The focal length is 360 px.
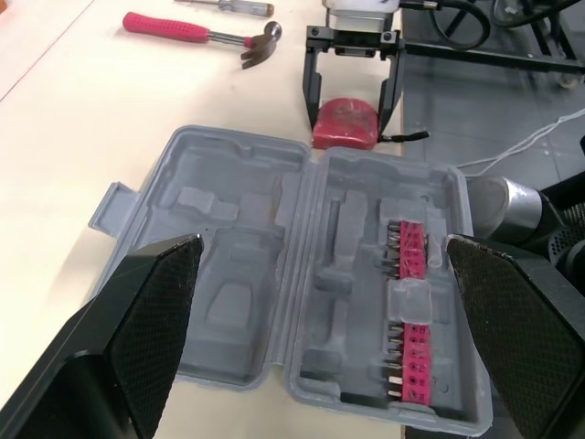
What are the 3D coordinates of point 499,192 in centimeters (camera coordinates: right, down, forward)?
(21.6, -2.7, 37.1)

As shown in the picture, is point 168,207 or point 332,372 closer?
point 332,372

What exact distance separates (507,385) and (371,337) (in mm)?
164

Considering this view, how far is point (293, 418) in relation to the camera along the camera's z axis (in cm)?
20.8

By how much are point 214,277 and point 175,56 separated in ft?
0.921

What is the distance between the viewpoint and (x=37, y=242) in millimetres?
266

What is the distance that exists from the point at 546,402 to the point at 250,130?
12.17 inches

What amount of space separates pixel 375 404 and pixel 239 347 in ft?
0.285

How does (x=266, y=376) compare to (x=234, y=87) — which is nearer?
(x=266, y=376)

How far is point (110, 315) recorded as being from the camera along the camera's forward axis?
6.1 cm

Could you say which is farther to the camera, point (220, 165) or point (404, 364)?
point (220, 165)

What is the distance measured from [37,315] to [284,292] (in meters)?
0.165

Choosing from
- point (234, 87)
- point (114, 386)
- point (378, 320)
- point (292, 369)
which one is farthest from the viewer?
point (234, 87)

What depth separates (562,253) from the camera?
0.290m

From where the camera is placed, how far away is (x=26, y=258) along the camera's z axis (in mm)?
259

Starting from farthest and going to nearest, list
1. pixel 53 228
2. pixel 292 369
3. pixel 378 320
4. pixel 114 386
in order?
pixel 53 228 → pixel 378 320 → pixel 292 369 → pixel 114 386

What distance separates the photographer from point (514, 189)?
0.363 meters

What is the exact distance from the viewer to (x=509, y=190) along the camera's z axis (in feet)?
1.187

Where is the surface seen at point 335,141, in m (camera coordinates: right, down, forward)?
(0.038, -0.068, 0.320)

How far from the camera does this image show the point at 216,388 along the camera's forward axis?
0.706ft

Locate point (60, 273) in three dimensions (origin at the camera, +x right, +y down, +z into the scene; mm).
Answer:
(-165, 39, 253)

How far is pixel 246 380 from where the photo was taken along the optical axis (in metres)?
0.208

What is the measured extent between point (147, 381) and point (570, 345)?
0.242 ft
